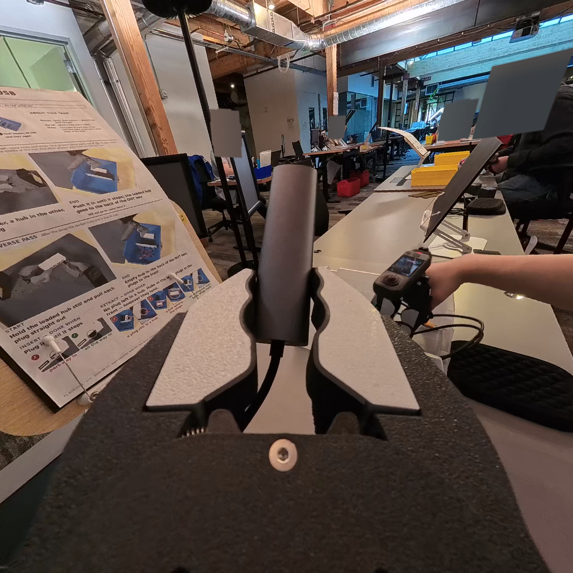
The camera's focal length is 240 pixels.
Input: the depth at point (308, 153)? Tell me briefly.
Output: Somewhere near 4.30 metres.
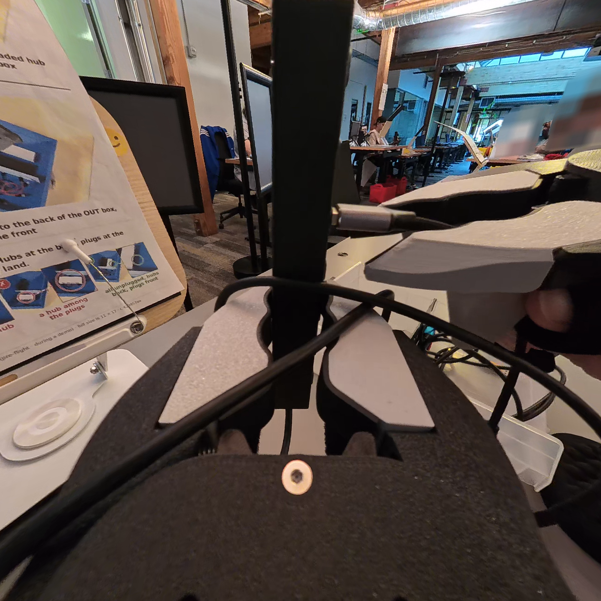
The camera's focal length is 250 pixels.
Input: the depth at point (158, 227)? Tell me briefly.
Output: Somewhere near 0.28 metres.
